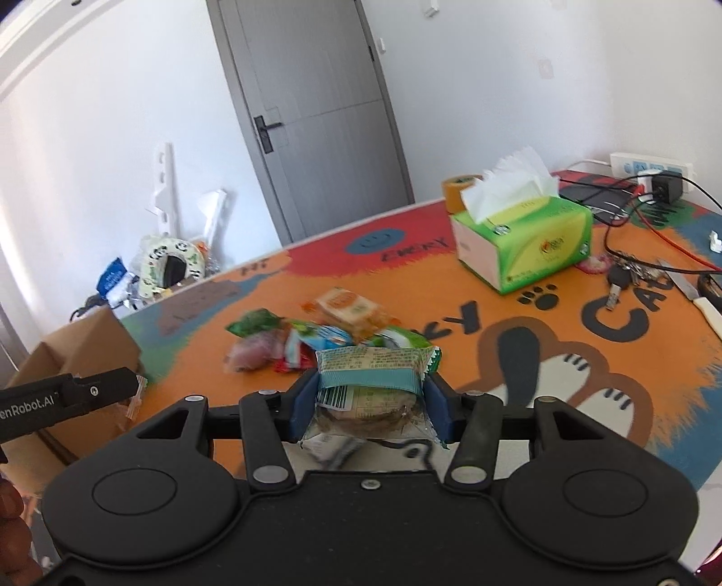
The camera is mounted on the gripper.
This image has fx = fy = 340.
Please identify which of the spot at <366, 56> and the spot at <598, 250> is nearest the camera. Answer: the spot at <598, 250>
Between the spot at <335, 369> and the spot at <366, 56>, what's the distance? Answer: 204.0 centimeters
Which is nearer to us in this shot, the spot at <404, 45> or the spot at <262, 323>? Answer: the spot at <262, 323>
I need to know: is the spot at <109, 258> nearer the camera than the spot at <571, 302> is? Return a boolean. Answer: false
Let me know the depth of the spot at <335, 369>. Answer: 13.0 centimeters
